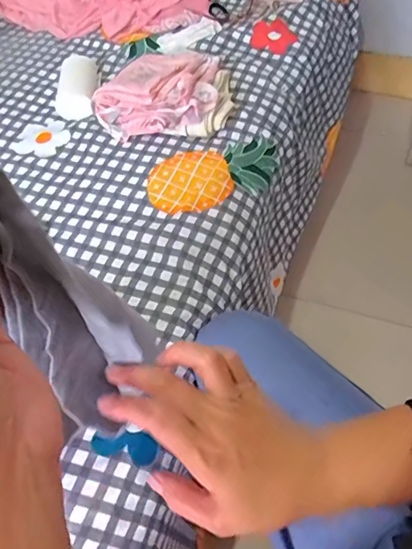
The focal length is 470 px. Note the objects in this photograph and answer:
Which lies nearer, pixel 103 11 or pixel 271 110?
pixel 271 110

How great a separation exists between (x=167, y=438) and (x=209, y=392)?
0.137 ft

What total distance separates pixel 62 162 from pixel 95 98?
4.64 inches

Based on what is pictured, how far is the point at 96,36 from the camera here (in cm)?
92.4

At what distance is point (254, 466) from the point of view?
30.7cm

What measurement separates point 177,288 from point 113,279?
82mm

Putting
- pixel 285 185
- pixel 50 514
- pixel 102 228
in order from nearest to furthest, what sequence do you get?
pixel 50 514
pixel 102 228
pixel 285 185

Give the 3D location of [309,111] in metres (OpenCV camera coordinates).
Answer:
(0.202, -0.318, 0.900)

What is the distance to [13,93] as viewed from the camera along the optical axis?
837 mm

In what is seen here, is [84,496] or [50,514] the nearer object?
[50,514]

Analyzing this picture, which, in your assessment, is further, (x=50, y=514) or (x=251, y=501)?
(x=251, y=501)

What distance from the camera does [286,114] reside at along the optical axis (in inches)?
31.40

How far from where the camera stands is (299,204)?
0.954 m

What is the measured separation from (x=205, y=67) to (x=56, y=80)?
0.910 feet

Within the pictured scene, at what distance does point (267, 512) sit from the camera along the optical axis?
0.301 m

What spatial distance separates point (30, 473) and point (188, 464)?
155mm

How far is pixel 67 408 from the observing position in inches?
13.14

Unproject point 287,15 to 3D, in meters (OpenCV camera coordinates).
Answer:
(0.159, -0.510, 0.892)

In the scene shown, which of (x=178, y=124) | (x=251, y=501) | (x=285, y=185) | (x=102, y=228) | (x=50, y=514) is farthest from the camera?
(x=285, y=185)

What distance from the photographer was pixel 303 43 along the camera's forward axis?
34.44 inches

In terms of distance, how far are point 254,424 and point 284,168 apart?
56.8 cm

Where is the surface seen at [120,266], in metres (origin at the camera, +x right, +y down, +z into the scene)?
(-0.111, -0.012, 0.623)

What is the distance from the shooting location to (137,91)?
2.347 feet
